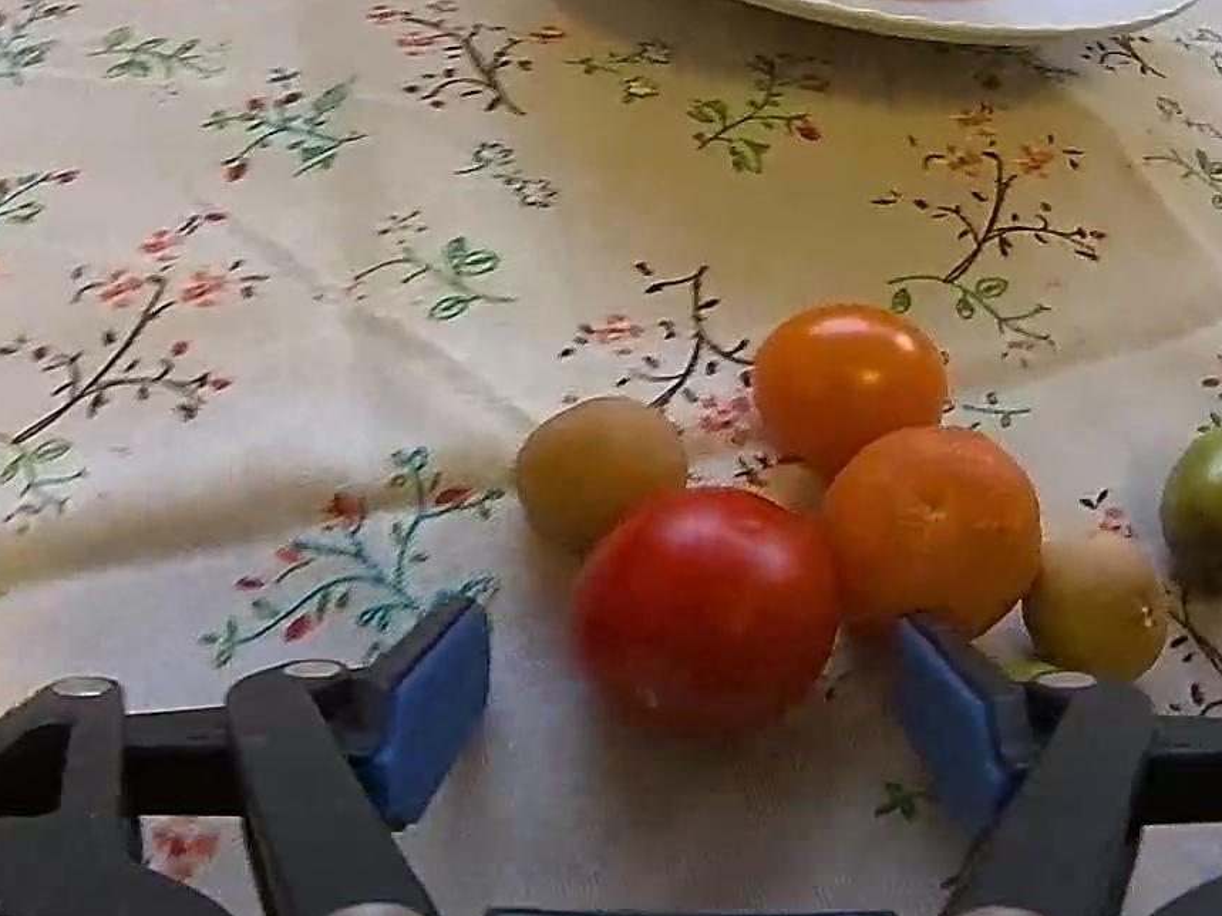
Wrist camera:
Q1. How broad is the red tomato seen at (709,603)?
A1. 3.7 cm

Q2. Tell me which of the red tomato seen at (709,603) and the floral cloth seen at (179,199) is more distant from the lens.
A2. the floral cloth

